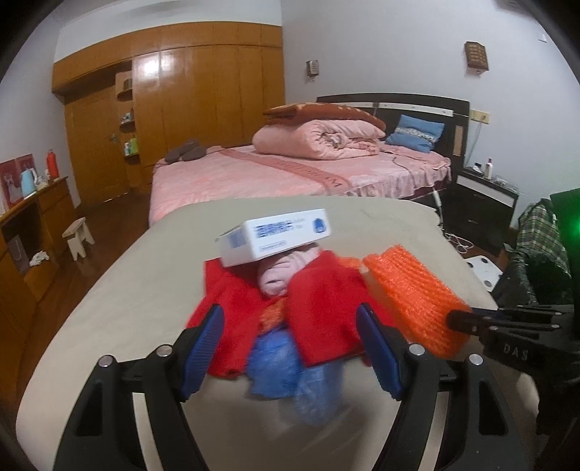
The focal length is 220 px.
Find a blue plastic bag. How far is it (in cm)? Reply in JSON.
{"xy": [274, 367], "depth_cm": 11.5}
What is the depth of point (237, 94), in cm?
260.4
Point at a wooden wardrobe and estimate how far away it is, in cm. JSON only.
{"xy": [204, 82], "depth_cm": 226.0}
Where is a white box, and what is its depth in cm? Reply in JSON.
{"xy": [256, 239], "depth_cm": 16.9}
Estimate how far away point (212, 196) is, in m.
0.689
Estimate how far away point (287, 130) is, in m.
1.111
